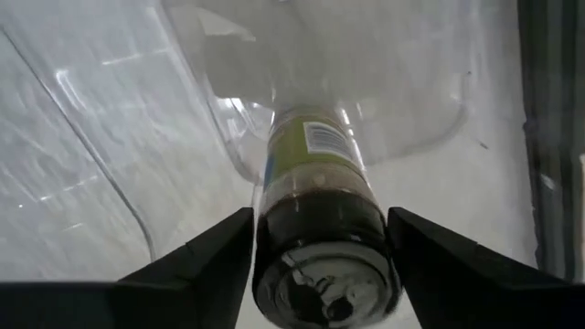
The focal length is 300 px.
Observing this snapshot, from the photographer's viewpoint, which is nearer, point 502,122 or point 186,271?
point 186,271

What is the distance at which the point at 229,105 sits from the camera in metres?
0.169

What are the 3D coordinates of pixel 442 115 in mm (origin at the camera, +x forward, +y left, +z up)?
(175, -88, 31)

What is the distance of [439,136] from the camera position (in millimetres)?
182

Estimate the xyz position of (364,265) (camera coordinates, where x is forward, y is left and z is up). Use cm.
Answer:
(8.6, -2.0, -2.8)

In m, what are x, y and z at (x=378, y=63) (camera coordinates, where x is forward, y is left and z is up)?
(0.160, -0.045, 0.056)

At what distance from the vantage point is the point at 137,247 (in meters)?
0.220

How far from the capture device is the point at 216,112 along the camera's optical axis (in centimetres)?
17.1

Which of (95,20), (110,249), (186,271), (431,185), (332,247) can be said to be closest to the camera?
(186,271)

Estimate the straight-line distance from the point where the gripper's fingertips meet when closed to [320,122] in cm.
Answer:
5.6

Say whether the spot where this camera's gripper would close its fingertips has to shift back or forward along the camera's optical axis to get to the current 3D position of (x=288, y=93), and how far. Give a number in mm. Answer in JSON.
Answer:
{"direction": "forward", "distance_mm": 57}

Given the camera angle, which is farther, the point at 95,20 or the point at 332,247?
the point at 95,20

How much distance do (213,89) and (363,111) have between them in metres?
0.087

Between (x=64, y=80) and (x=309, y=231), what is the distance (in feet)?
0.541

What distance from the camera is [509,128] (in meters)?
0.180

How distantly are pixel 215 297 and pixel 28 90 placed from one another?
0.578 feet

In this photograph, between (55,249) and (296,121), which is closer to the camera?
(296,121)

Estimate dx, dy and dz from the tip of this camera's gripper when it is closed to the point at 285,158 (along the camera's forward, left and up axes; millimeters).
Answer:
(12, 14, 23)

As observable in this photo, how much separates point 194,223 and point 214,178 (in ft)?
0.136

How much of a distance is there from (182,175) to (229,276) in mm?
129

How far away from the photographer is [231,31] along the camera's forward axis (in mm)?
151

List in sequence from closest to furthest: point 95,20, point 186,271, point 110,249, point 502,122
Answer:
point 186,271
point 95,20
point 502,122
point 110,249

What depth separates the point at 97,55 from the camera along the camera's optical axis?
0.508 feet

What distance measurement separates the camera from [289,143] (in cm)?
13.1

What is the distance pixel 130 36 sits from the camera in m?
0.151

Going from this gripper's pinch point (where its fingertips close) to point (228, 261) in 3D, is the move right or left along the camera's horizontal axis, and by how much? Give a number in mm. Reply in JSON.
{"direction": "left", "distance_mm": 27}

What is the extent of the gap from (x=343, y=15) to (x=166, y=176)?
142 millimetres
